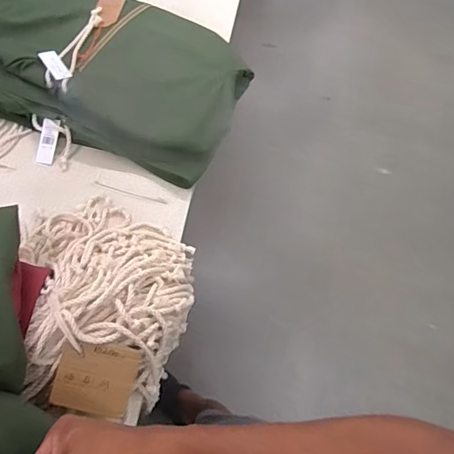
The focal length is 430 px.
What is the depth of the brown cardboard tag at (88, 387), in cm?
56.8
